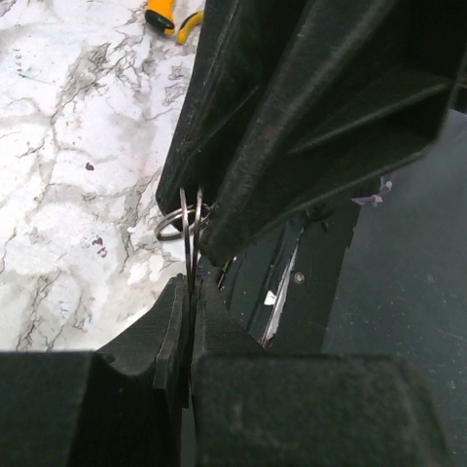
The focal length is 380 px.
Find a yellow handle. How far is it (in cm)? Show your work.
Pixel: (160, 14)
Opposite edges: (145, 17), (172, 17)
Size in pixels = 172 - 145 = 27 px
Real size ≈ 3.3 cm
Distance from the camera = focal length · real size / size in pixels = 380 · 3.3 / 27 = 46.4 cm
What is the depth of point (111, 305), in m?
0.338
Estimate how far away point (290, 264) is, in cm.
41.6
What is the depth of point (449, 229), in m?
0.527
